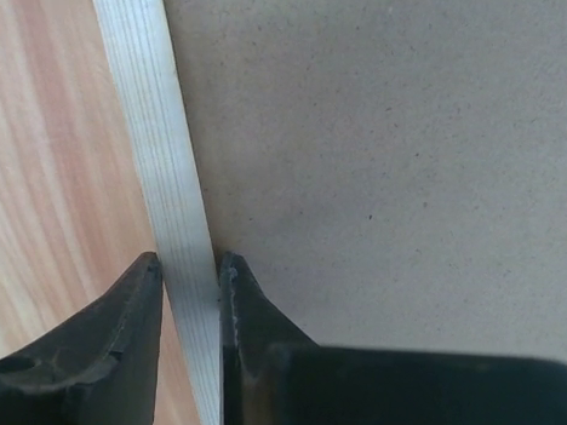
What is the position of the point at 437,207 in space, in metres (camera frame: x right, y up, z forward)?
(0.050, 0.002, 0.180)

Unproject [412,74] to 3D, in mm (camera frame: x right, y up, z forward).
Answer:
(37, 40, 158)

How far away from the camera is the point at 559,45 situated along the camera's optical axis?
162 mm

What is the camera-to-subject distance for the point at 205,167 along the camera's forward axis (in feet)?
0.520

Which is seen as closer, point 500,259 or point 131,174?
point 131,174

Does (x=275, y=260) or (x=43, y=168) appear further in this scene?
(x=275, y=260)

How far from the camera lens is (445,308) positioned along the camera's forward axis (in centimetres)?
19.9

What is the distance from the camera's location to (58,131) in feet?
0.500

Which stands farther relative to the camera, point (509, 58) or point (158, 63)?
point (509, 58)

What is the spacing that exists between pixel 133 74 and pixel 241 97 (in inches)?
1.26

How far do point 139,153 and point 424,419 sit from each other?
5.00 inches

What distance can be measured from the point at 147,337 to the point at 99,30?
0.090 m

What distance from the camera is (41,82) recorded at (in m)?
0.145

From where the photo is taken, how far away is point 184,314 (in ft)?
0.557

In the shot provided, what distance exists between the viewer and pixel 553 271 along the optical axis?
7.83 inches

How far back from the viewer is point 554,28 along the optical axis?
160 mm

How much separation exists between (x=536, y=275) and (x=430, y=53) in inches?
3.63

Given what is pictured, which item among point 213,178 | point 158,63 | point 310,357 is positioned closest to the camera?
point 310,357

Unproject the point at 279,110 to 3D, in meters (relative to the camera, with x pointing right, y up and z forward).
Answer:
(-0.002, 0.030, 0.155)

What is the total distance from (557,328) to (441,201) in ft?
0.253

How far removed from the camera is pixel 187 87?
0.482 feet

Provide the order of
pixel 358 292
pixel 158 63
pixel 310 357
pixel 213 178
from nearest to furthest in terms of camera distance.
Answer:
pixel 310 357
pixel 158 63
pixel 213 178
pixel 358 292

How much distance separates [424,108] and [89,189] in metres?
0.108
